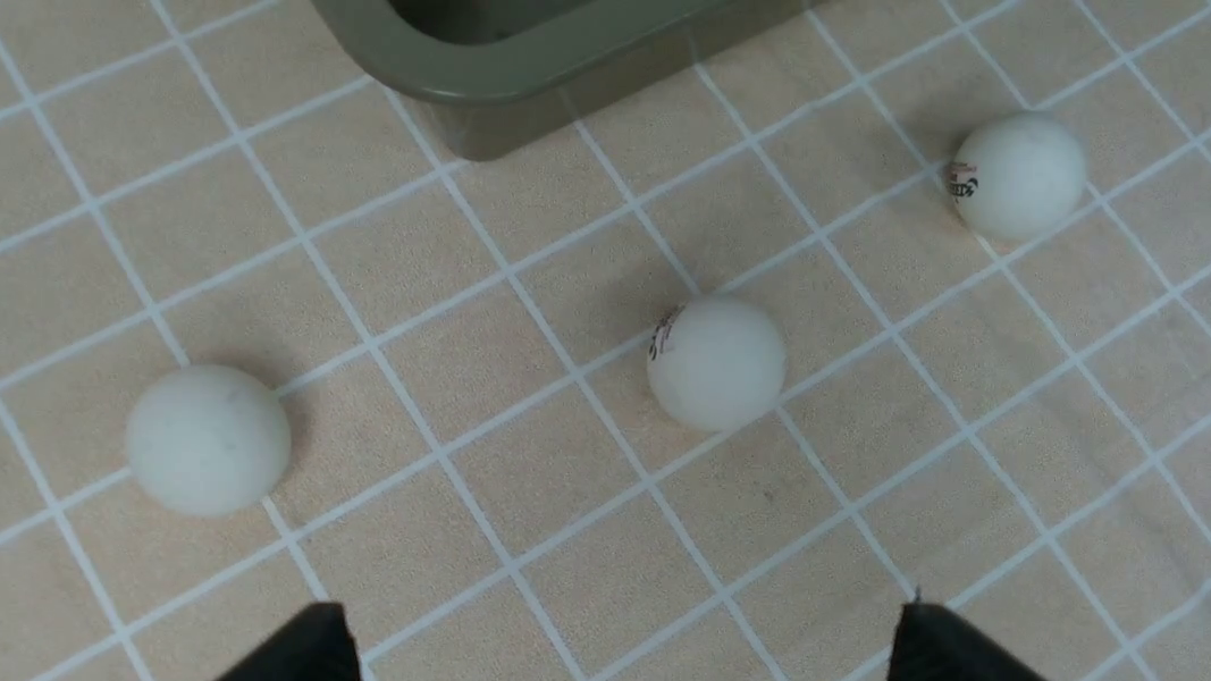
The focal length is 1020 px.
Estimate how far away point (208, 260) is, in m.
0.30
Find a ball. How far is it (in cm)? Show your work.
Position in the image: (208, 433)
Edge pixels: (207, 366), (207, 516)
Apparent size = 516 - 366 = 150 px
Real size ≈ 3.8 cm
Depth = focal length * real size / apparent size = 1020 * 3.8 / 150 = 25.8 cm
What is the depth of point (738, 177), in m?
0.34
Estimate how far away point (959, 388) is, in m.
0.33
